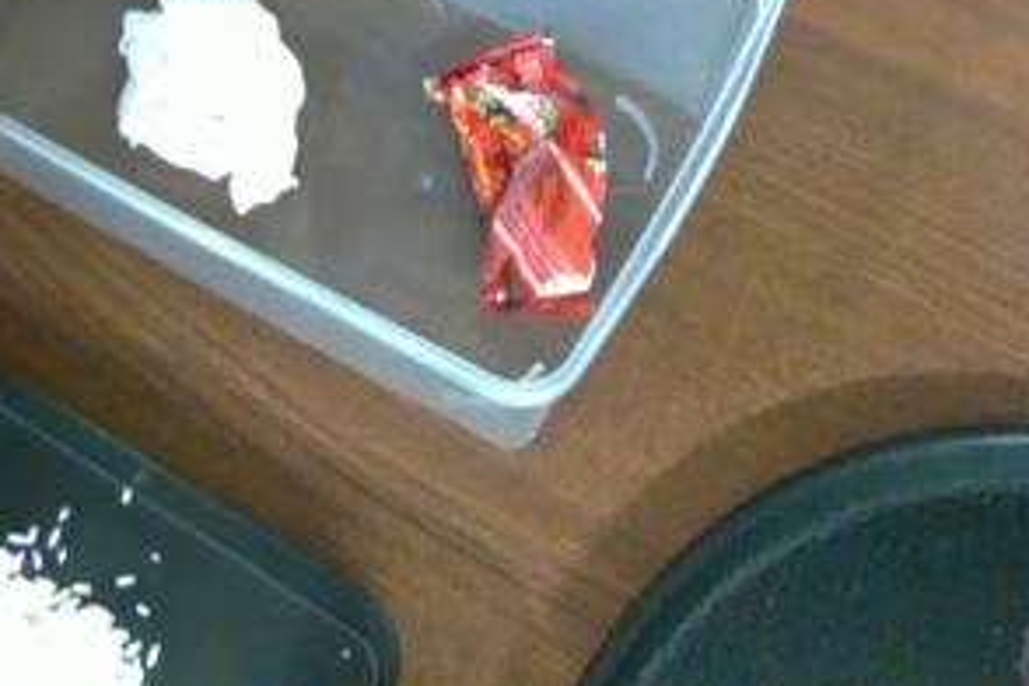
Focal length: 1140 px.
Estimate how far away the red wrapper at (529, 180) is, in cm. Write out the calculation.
True size: about 5.2 cm
Edges: (473, 194), (603, 163)
Apparent size = sqrt((603 - 473)^2 + (194 - 163)^2) = 134 px
Distance from the camera = focal length * true size / apparent size = 1140 * 5.2 / 134 = 44.2 cm
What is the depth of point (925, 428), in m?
0.412
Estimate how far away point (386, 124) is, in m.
0.461
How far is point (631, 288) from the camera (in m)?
0.324
